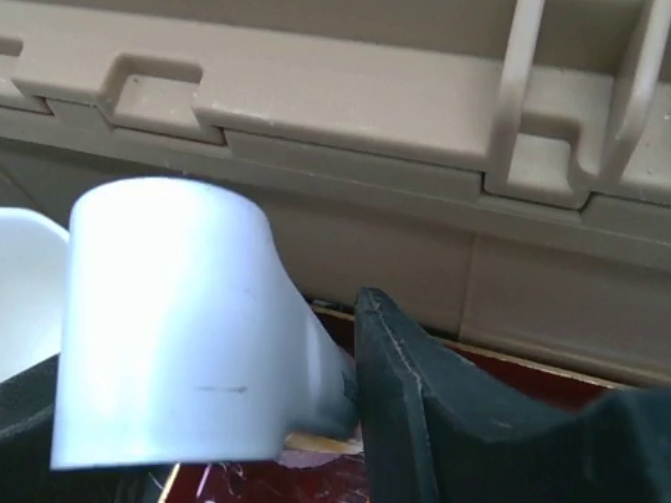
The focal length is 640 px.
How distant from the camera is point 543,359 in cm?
27.6

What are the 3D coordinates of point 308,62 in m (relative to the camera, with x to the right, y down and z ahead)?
(-0.006, -0.040, 0.133)

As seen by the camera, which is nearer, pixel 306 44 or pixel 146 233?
pixel 146 233

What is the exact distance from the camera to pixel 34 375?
0.089 m

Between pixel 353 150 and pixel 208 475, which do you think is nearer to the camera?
pixel 353 150

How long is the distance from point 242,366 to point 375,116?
0.070 metres

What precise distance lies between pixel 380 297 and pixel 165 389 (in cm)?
7.3

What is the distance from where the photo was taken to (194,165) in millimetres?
159

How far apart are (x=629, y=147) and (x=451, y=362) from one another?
4.7cm

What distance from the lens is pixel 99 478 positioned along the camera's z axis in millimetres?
86

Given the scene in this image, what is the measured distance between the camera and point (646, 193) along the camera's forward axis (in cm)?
11.6

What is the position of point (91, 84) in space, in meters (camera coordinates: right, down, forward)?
(-0.056, -0.038, 0.141)

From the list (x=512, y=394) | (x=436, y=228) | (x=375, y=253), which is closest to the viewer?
(x=512, y=394)

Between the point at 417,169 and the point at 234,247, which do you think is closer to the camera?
the point at 234,247

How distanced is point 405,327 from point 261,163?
0.057 meters

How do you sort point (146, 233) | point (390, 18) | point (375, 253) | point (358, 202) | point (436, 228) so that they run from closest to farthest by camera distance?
point (146, 233) < point (390, 18) < point (358, 202) < point (436, 228) < point (375, 253)

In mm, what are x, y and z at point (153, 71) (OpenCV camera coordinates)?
(-42, -42, 144)

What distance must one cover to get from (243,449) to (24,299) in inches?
6.37

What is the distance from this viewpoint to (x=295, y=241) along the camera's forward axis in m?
0.243

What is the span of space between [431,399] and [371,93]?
2.73 inches

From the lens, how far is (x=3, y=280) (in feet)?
0.684

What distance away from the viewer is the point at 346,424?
0.386ft

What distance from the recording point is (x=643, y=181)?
0.377ft
